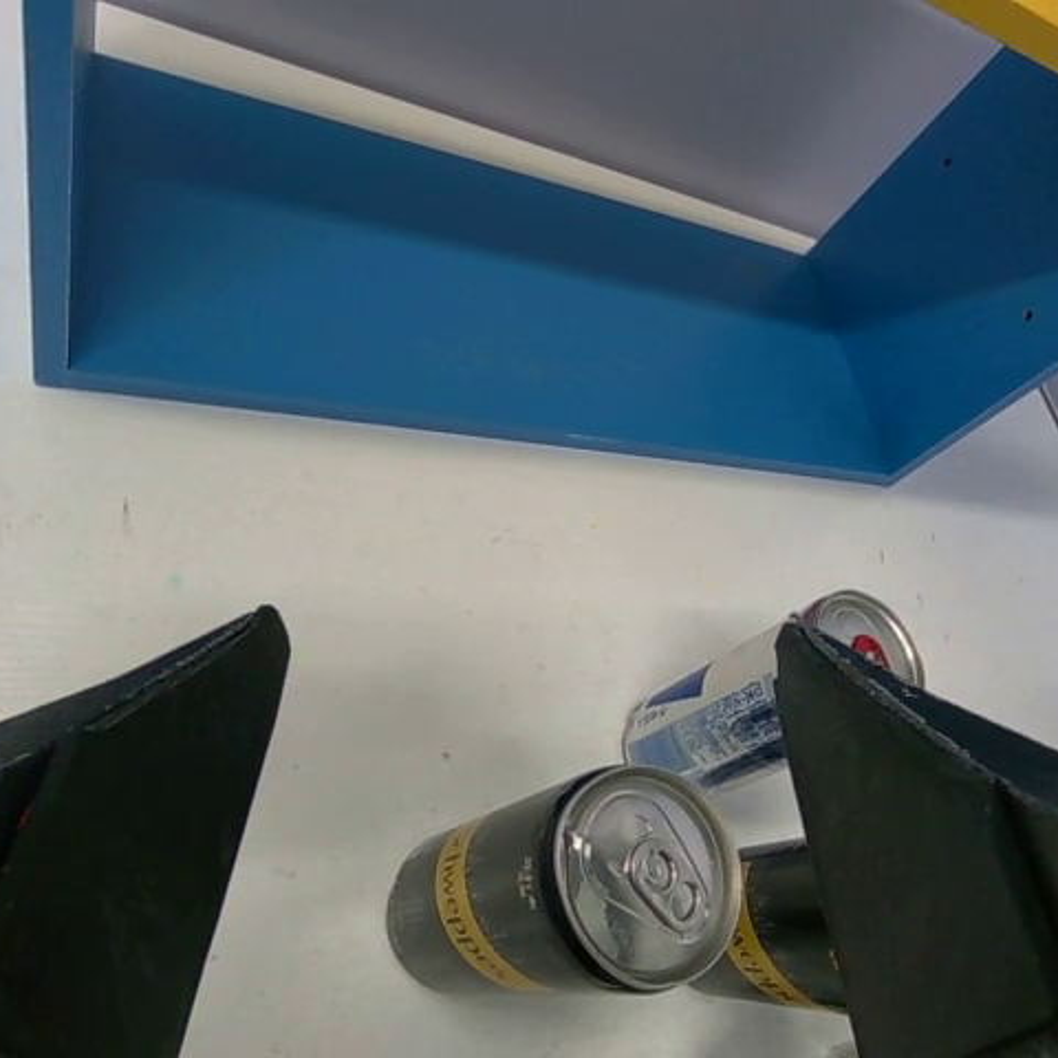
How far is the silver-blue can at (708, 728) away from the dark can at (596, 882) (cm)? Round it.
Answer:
Best guess: 15 cm.
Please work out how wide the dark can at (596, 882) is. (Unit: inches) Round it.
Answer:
It's about 2 in across.
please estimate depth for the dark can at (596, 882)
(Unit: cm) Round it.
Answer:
That's 21 cm.
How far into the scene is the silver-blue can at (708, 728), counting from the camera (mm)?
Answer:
Roughly 353 mm.
